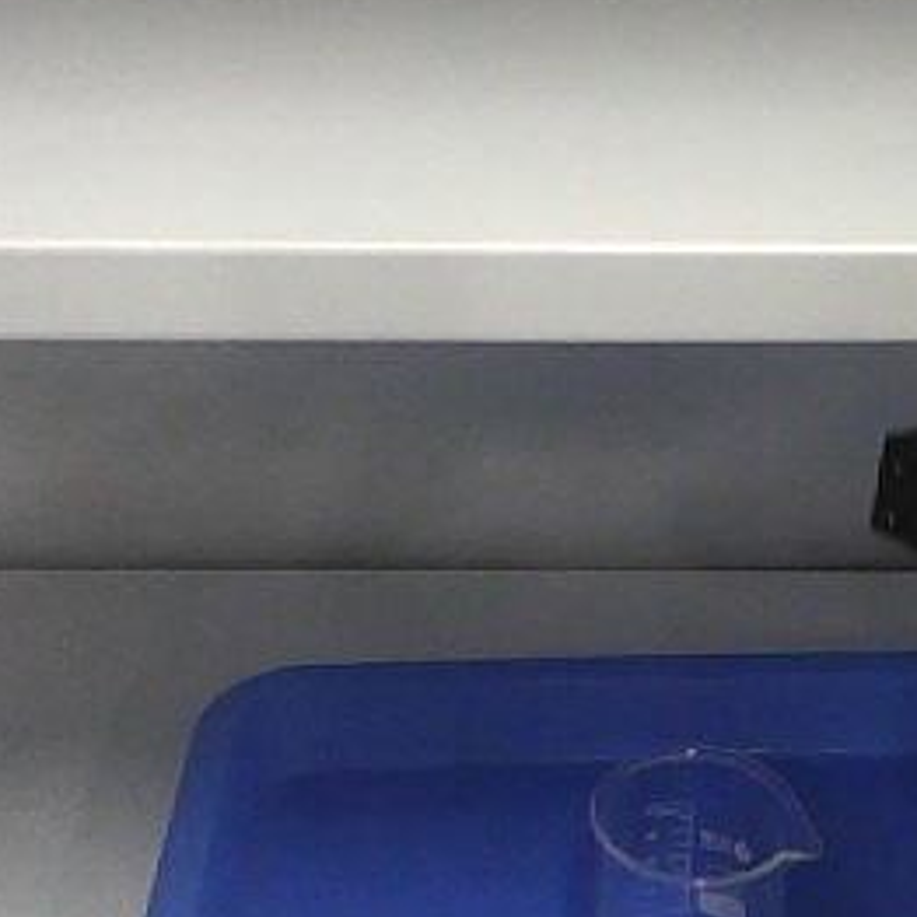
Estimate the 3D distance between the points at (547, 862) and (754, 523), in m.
0.224
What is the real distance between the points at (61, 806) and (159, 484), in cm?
17.3
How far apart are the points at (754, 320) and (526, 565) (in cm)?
45.0
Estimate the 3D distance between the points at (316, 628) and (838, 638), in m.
0.213
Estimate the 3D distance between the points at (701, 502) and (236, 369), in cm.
20.5
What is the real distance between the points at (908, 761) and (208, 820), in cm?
24.5
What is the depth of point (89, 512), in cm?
74.3
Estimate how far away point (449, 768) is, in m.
0.612
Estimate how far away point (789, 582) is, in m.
0.736
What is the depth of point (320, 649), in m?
0.691
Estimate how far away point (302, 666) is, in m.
0.687
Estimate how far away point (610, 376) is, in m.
0.722
